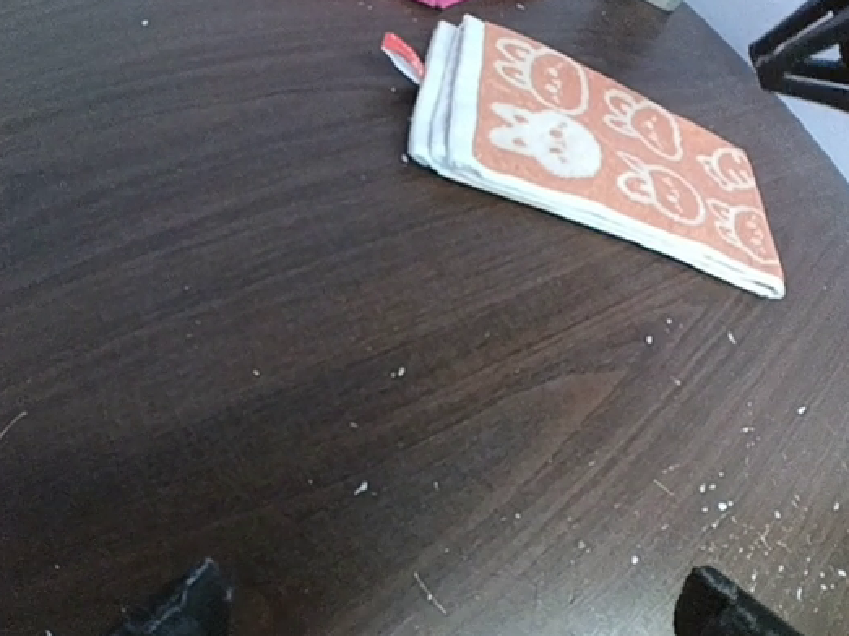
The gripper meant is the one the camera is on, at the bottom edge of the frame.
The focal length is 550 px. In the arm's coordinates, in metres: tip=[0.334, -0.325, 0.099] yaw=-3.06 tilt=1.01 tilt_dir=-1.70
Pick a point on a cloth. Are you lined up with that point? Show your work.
Cloth: pixel (515, 120)
Where the gripper would land if lowered vertically: (367, 610)
Offset right in the picture: about 0.053 m
Offset up in the picture: about 0.234 m
Picture right, in the arm's axes = (cos(yaw), sin(yaw)) = (cos(-3.06), sin(-3.06)) = (-0.997, -0.082)
Picture up, in the arm's axes = (-sin(yaw), cos(yaw)) = (0.082, -0.997)
Move = offset right * picture right + offset up * picture up = 0.053 * (-0.997, -0.082) + 0.234 * (0.082, -0.997) = (-0.034, -0.238) m
New position = tip + move = (0.334, -0.325) + (-0.034, -0.238) = (0.300, -0.563) m
Distance to move = sqrt((-0.034)^2 + (-0.238)^2) = 0.240 m
Lined up (within 0.02 m)? 0.240 >= 0.02, so no
